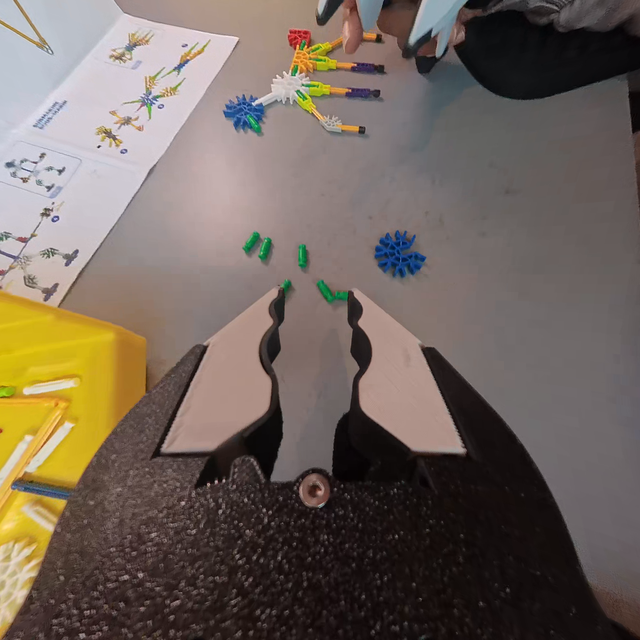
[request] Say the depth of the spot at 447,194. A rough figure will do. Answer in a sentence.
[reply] The spot at 447,194 lies at roughly 9 in from the camera.
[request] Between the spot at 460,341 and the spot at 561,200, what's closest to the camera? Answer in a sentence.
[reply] Out of the spot at 460,341 and the spot at 561,200, closest to the camera is the spot at 460,341.
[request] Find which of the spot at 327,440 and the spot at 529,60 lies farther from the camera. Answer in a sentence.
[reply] Between the spot at 327,440 and the spot at 529,60, the greater distance from the camera belongs to the spot at 529,60.
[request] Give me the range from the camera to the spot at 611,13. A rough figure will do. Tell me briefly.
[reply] The spot at 611,13 is at a depth of 9 in.
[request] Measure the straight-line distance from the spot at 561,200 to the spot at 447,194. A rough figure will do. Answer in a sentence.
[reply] The Euclidean distance from the spot at 561,200 to the spot at 447,194 measures 4 in.
